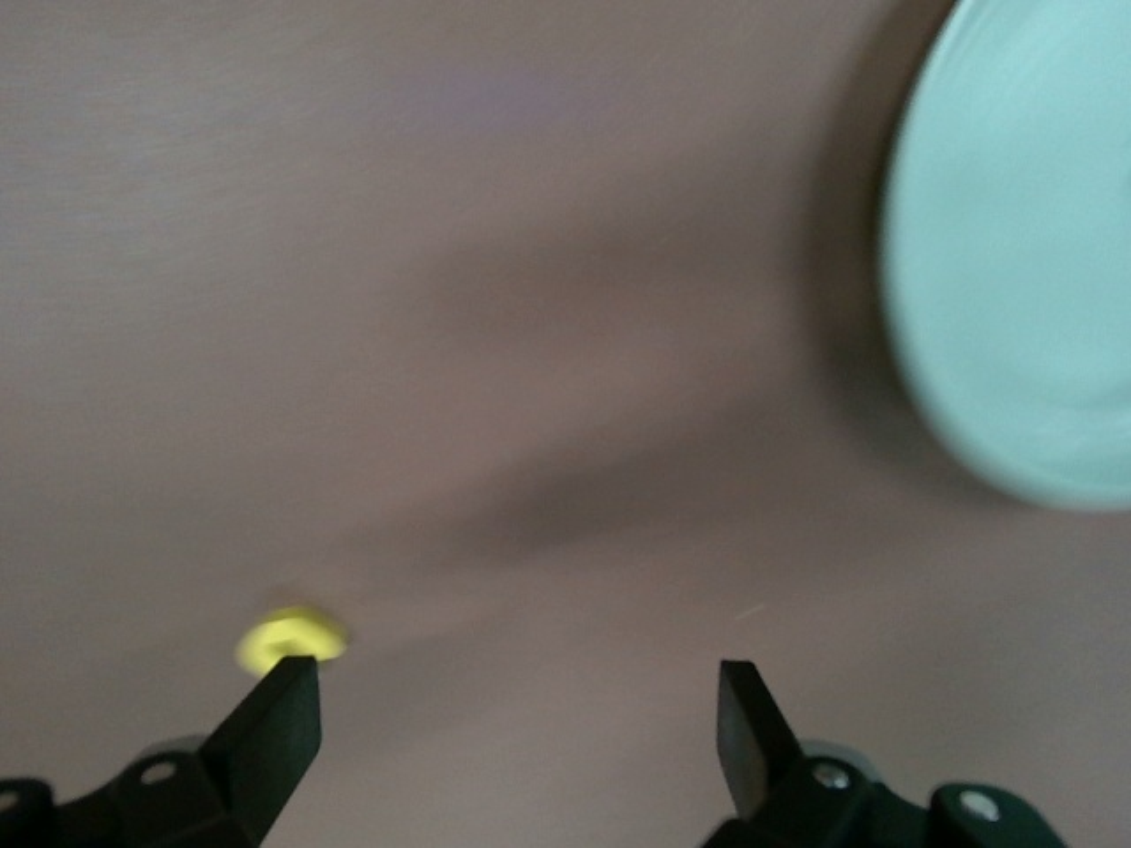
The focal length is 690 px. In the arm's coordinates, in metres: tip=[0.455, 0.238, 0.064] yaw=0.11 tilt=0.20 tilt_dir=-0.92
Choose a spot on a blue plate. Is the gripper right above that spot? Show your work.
Blue plate: at (1008, 202)
Spot straight below the gripper: (513, 542)
Gap right in the picture ≈ 0.155 m
Gap up in the picture ≈ 0.111 m
Picture right, in the arm's axes = (cos(yaw), sin(yaw)) = (cos(0.11), sin(0.11)) = (0.994, 0.110)
Picture up, in the arm's axes = (-sin(yaw), cos(yaw)) = (-0.110, 0.994)
Move = gap right · picture right + gap up · picture up = 0.155 · (0.994, 0.110) + 0.111 · (-0.110, 0.994) = (0.142, 0.127) m
New position = tip + move = (0.455, 0.238) + (0.142, 0.127) = (0.597, 0.365) m
Distance to move = √(0.142² + 0.127²) = 0.191 m
Lined up (within 0.02 m)? 0.191 ≥ 0.02, so no
